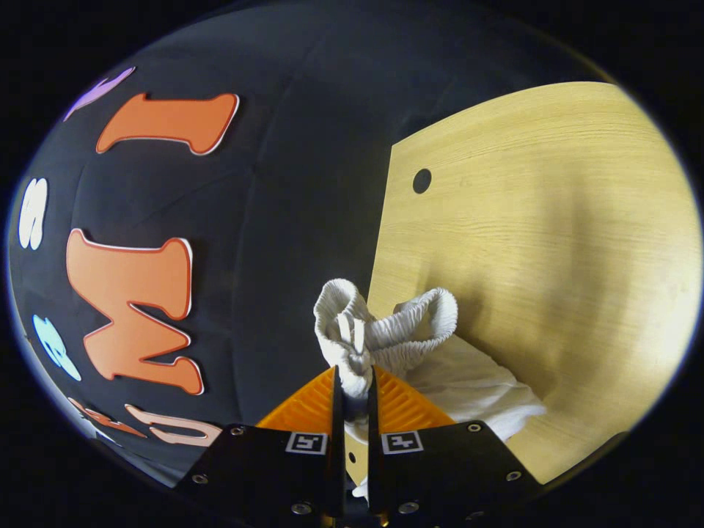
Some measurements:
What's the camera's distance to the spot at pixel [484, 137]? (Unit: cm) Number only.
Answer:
22.0
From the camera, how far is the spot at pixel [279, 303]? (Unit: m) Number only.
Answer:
0.434
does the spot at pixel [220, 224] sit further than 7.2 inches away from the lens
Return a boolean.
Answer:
true
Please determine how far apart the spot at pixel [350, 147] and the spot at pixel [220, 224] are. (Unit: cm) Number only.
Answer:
31.5
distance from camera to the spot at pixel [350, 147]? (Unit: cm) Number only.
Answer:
44.1
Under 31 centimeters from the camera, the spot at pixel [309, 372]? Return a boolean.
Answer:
false
